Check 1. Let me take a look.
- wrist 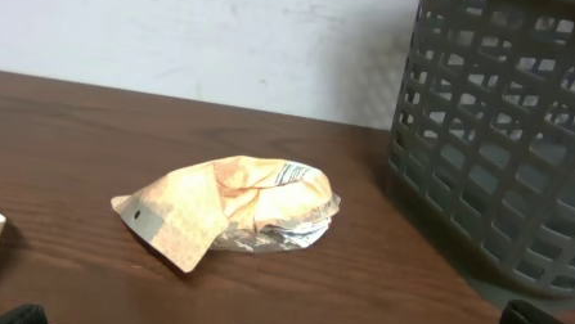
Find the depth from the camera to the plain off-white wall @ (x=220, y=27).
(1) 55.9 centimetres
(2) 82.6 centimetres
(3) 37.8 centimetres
1
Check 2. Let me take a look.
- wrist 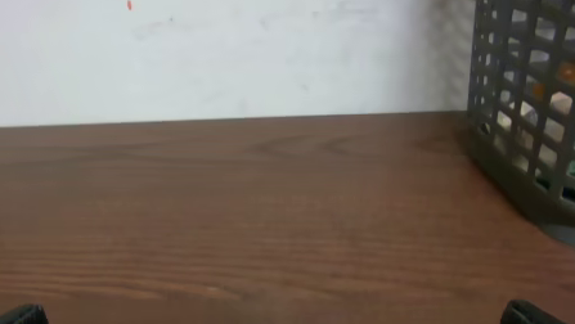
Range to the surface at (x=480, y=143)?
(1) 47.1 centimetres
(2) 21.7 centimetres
1
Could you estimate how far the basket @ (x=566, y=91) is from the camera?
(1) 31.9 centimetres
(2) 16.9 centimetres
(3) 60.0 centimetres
1
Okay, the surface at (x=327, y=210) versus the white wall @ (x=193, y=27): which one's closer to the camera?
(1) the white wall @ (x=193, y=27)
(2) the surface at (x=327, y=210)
2
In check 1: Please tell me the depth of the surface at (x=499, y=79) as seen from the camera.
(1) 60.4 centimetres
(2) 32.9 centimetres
2
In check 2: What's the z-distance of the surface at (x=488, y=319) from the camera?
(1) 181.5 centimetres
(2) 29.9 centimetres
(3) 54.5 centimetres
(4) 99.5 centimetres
2
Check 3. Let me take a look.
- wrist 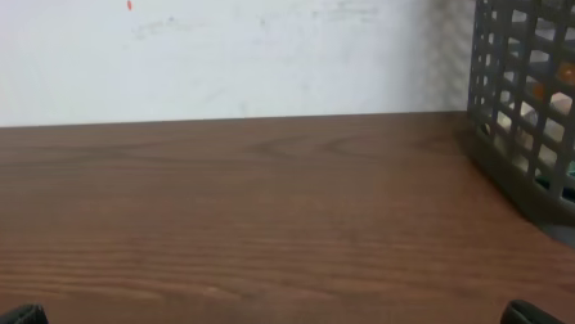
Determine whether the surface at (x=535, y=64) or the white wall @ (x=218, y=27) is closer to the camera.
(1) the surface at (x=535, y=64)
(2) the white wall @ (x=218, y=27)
1
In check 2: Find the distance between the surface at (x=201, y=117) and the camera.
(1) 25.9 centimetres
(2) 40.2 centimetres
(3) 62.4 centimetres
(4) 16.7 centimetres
3
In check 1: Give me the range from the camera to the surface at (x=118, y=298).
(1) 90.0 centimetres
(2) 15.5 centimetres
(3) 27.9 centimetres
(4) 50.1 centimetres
3
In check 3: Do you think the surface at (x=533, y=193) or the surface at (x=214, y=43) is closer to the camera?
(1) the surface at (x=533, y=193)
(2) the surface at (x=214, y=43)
1
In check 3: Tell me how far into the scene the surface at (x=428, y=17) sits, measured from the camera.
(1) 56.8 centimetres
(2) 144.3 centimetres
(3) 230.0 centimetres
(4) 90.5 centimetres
1
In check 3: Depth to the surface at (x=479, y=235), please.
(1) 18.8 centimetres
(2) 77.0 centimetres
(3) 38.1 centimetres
3
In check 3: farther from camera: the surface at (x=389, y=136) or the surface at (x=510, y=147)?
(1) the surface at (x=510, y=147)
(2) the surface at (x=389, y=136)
2
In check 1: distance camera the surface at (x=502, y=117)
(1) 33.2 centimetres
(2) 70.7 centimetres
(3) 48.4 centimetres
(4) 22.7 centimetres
1
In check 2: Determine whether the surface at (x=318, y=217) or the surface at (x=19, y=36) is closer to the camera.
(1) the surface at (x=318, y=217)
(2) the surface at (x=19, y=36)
1
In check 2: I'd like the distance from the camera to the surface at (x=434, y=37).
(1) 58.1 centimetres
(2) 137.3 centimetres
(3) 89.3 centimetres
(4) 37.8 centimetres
1
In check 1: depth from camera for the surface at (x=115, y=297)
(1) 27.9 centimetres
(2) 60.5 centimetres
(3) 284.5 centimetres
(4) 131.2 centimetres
1
